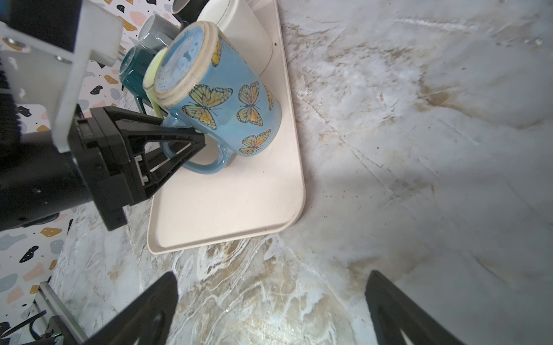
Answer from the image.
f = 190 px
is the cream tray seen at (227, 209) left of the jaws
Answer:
yes
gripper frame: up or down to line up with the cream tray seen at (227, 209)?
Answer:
down
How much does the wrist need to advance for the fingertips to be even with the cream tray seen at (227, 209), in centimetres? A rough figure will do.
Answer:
about 14 cm
